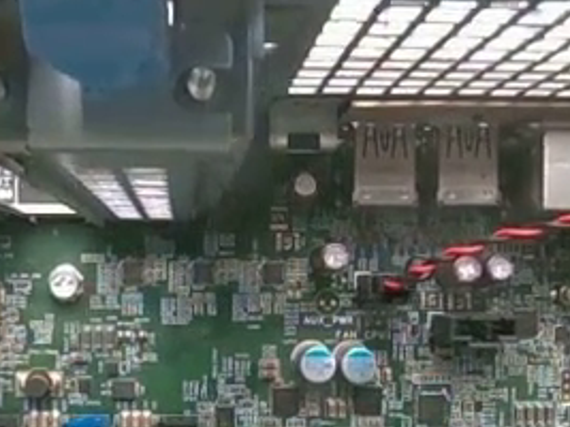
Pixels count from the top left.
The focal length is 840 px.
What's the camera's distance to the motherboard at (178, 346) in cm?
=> roughly 18.8 centimeters
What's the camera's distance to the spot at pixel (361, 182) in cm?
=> roughly 17.9 centimeters
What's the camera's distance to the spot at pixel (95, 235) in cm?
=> roughly 18.8 centimeters
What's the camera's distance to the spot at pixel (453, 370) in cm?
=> roughly 19.4 centimeters
